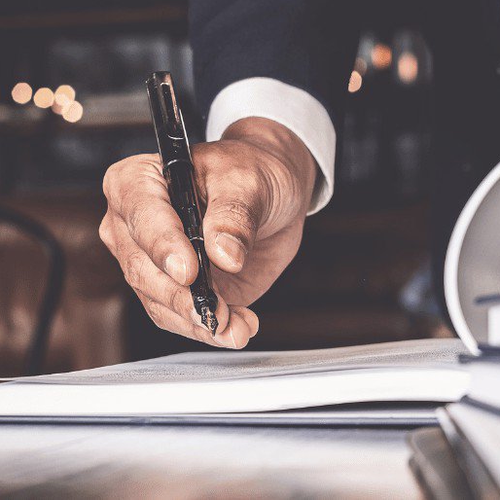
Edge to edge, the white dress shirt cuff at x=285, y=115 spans 3 inches.
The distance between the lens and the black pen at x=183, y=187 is 23 inches.
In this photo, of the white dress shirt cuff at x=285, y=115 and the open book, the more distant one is the white dress shirt cuff.
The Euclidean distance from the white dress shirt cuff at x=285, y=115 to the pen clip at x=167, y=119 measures 5 inches.
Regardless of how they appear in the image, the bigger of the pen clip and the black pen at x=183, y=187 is the black pen.
